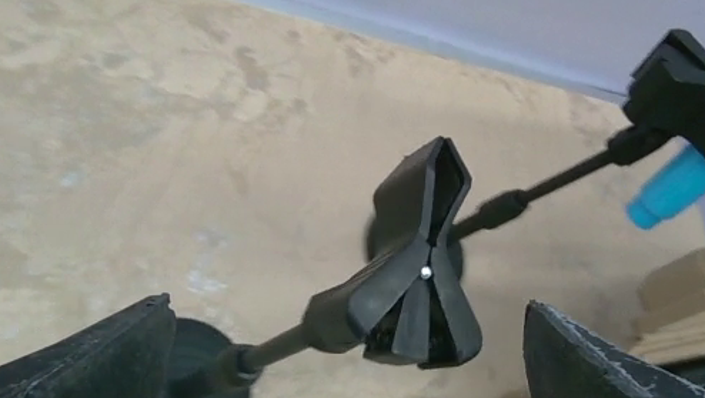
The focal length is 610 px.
- Point <14, 143> is how far from the camera? [cm] Tell me briefly.
- 45.8 centimeters or so.
- Range to point <196, 103>? [cm] Answer in a sentence.
- Its depth is about 54.5 centimeters.
- whether point <166, 248> is farther from the viewer than point <441, 6>
Yes or no?
- no
